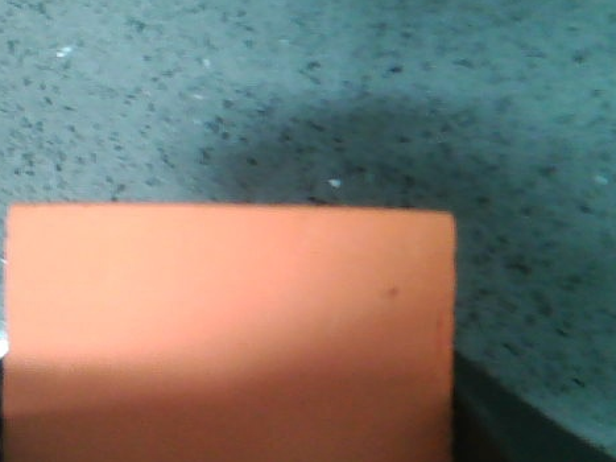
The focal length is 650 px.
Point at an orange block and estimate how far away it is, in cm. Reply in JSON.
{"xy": [215, 363], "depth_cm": 8.4}
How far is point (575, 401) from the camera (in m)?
0.181
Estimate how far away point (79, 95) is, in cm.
20.0
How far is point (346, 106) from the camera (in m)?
0.191
